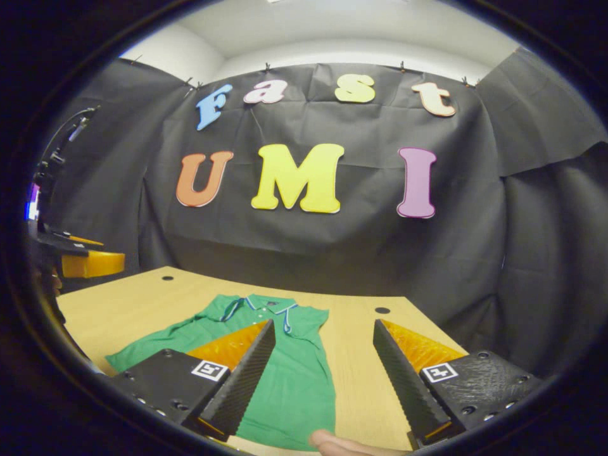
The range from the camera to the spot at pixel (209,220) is 31 in.
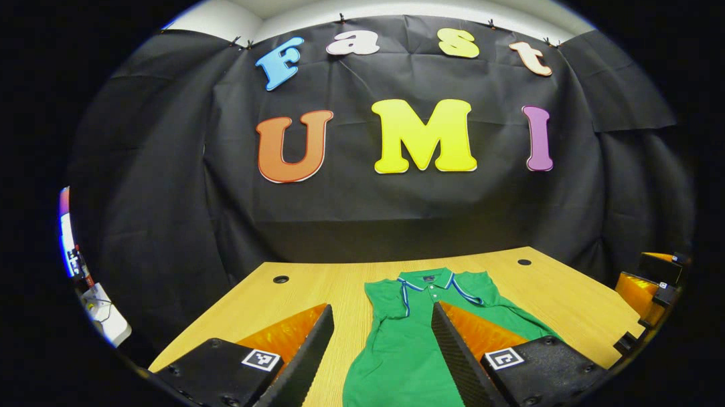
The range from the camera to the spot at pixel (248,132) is 28 in.
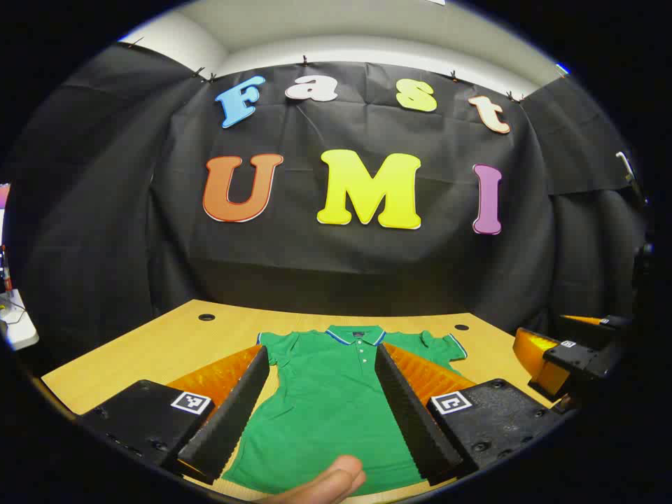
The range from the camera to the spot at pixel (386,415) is 10 in.
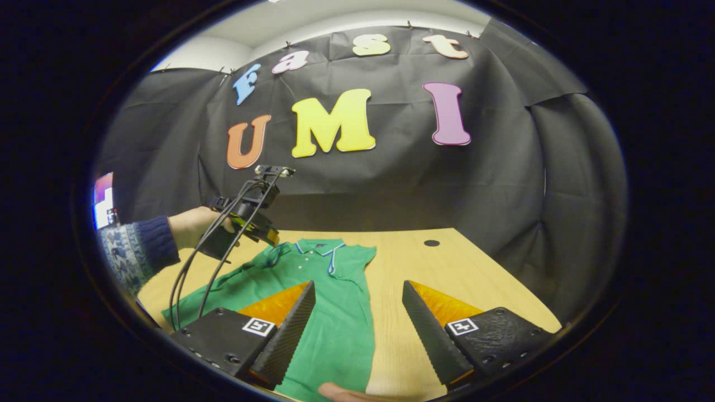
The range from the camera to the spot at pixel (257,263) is 16 in.
